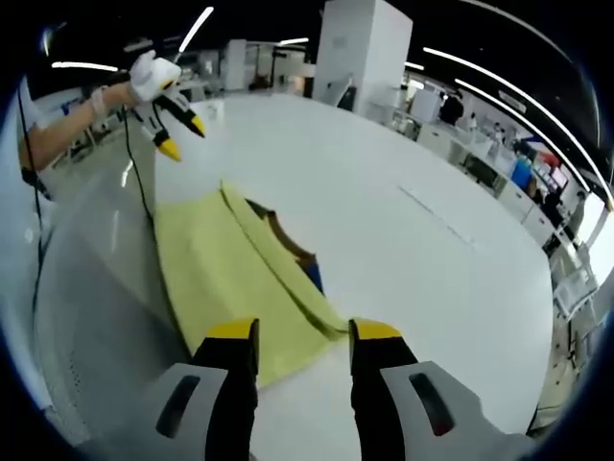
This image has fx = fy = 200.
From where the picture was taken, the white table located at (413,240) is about 365 mm away.
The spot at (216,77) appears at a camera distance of 3784 mm.
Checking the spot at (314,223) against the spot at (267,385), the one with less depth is the spot at (267,385).
